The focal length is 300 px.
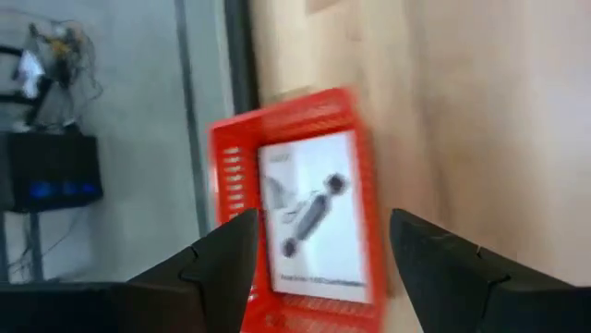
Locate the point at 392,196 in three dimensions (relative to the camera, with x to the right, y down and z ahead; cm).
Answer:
(7.2, 2.0, 22.9)

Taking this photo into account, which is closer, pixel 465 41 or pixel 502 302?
pixel 502 302

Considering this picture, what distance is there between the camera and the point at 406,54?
0.744 ft

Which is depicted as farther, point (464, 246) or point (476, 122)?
point (476, 122)

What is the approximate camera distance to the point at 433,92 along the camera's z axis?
215 millimetres

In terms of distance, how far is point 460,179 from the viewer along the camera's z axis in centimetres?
20.4

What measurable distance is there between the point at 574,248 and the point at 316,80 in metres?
0.217

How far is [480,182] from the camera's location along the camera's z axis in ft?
0.648

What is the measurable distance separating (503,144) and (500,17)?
8.3 cm

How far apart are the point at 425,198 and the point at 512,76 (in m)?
0.095

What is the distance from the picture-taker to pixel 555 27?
176 mm

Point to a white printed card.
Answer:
(309,217)

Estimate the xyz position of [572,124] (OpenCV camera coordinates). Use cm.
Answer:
(15.8, -2.7, 17.1)

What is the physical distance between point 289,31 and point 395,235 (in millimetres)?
256

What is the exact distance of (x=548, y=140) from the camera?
17.7cm

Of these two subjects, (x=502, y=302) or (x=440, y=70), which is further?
(x=440, y=70)

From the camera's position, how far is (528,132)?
0.183 meters

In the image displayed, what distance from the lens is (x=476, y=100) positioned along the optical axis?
7.85 inches
